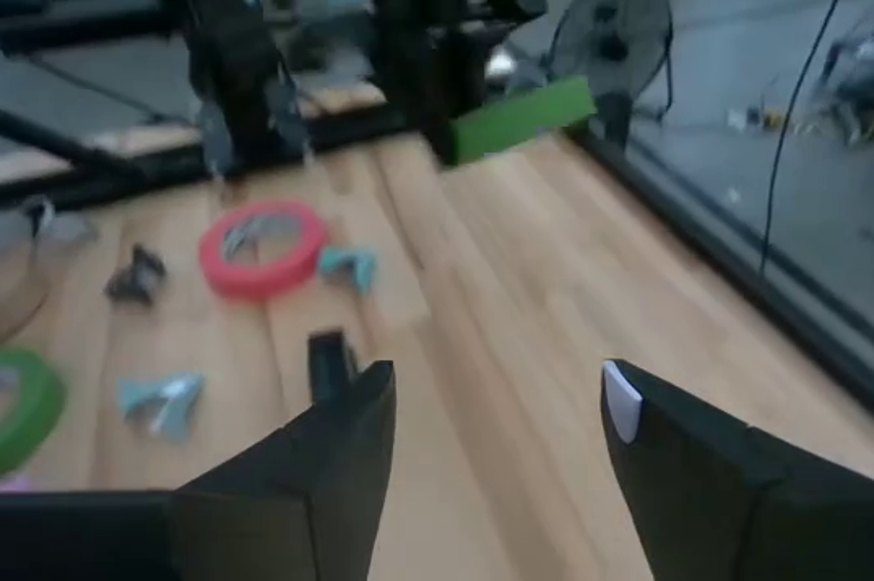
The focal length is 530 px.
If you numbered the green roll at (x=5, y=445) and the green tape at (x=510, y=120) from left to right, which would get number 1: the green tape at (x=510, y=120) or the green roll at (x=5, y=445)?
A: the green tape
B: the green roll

B

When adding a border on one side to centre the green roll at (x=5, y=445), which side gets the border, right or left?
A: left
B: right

A

